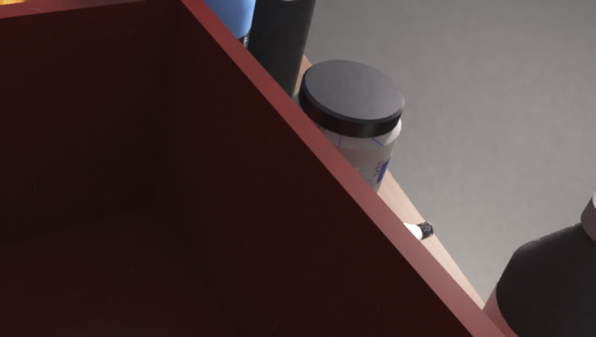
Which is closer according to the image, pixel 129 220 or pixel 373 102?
pixel 373 102

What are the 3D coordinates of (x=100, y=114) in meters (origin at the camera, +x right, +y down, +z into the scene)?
(-0.120, -0.033, 0.476)

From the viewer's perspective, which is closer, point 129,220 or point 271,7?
point 129,220

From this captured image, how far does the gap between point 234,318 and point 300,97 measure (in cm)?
14.4

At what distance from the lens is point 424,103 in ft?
7.28

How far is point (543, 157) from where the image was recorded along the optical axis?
84.07 inches

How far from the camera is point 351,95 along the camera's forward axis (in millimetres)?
495

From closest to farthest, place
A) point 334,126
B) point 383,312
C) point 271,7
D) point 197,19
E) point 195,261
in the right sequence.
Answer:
point 383,312
point 197,19
point 334,126
point 195,261
point 271,7

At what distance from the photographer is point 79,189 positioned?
50.7cm

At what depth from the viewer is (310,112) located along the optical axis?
48.9 centimetres

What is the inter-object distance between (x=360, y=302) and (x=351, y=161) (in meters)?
0.15

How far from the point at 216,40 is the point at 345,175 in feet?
0.38

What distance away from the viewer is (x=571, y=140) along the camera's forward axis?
2227 millimetres

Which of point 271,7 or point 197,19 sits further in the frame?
point 271,7

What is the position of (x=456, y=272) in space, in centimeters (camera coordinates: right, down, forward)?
(11.5, 7.6, 56.9)

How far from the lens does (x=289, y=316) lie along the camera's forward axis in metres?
0.42

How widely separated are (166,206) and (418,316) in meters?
0.26

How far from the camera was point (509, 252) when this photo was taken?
182.1 centimetres

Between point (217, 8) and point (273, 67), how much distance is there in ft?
0.45

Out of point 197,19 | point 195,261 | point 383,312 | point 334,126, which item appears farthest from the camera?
point 195,261

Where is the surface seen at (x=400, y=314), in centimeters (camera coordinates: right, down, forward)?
(4.4, 6.3, 33.8)

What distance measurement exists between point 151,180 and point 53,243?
7.6cm

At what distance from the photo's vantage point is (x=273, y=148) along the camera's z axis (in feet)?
1.31
